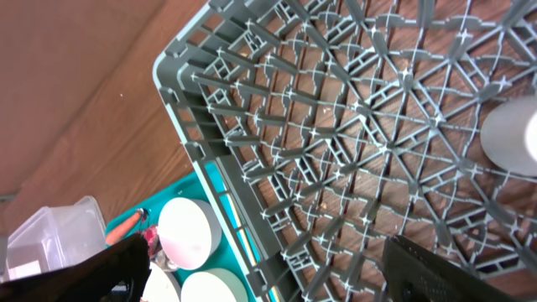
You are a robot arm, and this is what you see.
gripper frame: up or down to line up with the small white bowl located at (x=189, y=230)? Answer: down
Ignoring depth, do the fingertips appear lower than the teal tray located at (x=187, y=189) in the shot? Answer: yes
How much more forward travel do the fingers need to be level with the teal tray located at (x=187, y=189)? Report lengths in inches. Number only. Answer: 14.3
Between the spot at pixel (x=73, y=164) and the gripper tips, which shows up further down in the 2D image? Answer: the gripper tips
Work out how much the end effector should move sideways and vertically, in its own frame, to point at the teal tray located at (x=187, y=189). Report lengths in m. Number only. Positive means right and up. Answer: -0.151, -0.210
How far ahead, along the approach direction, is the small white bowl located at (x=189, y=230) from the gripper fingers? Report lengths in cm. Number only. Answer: 29.5
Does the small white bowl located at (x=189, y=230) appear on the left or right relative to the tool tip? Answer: left
